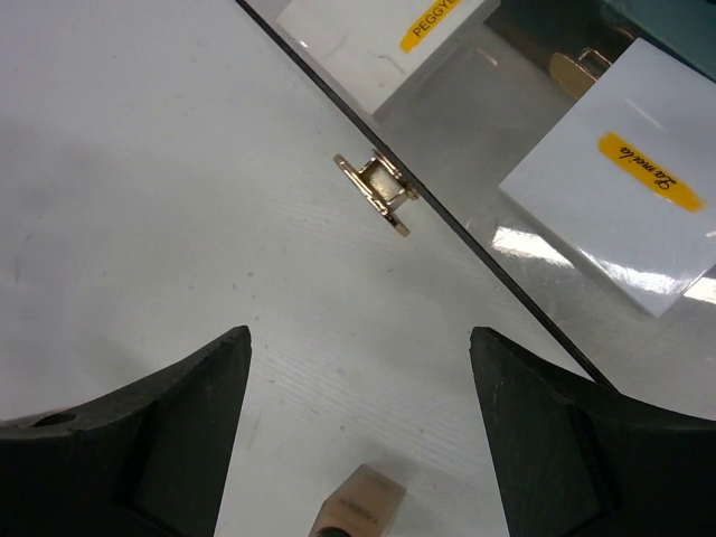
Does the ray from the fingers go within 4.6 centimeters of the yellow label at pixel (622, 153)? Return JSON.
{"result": false}
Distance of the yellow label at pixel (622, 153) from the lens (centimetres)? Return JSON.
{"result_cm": 16.1}
